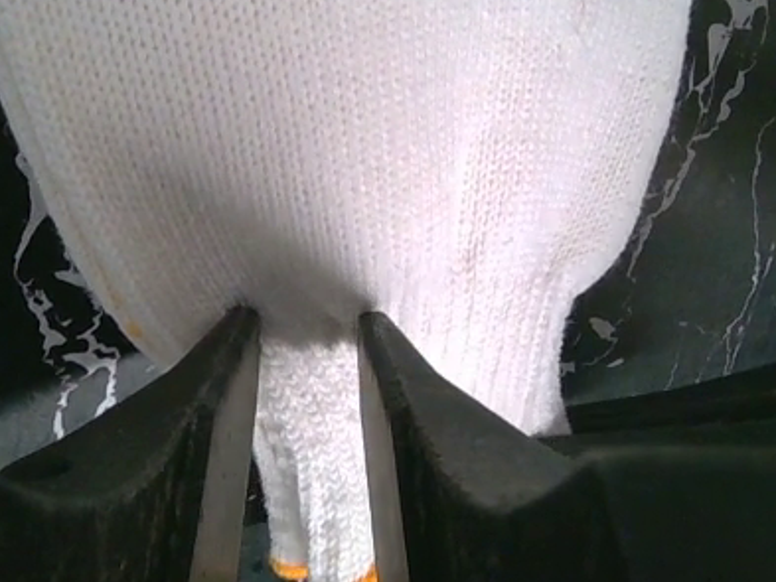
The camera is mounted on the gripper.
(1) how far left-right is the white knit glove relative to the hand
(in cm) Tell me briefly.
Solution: Probably 0.3 cm right.
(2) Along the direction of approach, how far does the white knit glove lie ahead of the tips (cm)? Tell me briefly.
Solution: 2.5 cm from the fingertips.
